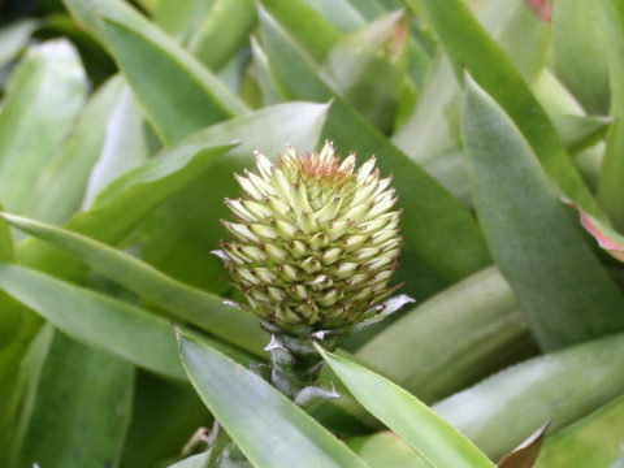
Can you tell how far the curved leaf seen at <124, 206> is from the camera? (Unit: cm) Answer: 56.5 cm
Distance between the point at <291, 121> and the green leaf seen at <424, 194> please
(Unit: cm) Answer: 7.1 cm
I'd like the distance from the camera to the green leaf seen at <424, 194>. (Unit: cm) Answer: 59.6 cm
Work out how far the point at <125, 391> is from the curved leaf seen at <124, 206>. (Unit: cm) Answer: 8.2 cm
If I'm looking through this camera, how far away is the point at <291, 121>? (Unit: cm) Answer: 57.8 cm
